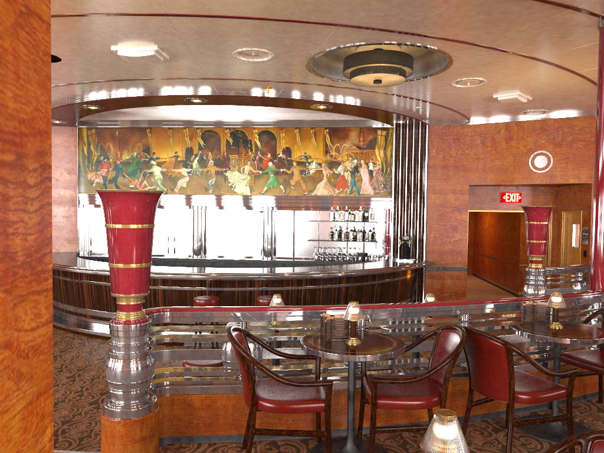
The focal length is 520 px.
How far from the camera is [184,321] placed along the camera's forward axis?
3416 mm

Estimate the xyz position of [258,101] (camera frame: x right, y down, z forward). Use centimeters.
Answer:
(-64, -196, 774)

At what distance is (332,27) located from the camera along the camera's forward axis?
4793 millimetres

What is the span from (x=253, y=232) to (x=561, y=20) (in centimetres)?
701

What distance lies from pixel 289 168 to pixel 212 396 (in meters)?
7.19

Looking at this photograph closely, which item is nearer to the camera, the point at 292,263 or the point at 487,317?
the point at 487,317

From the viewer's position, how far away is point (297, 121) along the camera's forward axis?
1008 cm

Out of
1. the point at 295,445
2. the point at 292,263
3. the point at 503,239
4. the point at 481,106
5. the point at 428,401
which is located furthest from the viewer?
the point at 503,239

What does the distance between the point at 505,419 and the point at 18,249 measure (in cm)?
364

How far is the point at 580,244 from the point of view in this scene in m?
8.99

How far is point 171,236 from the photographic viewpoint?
1066 cm

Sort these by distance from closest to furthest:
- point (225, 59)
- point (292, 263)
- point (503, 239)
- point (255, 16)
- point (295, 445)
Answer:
point (295, 445) → point (255, 16) → point (225, 59) → point (292, 263) → point (503, 239)

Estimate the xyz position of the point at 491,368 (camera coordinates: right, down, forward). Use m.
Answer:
(1.15, 0.81, 3.16)

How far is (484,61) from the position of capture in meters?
5.80

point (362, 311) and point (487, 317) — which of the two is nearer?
point (362, 311)

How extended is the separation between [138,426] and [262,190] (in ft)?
24.7

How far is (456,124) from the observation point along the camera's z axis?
9617mm

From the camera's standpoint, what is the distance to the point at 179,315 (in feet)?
11.2

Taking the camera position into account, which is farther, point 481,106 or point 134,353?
point 481,106

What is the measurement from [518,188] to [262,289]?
17.3 ft

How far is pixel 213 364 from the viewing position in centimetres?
394

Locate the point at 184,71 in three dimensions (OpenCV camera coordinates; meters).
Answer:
(-1.44, -1.98, 6.39)

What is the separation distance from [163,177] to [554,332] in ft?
27.5
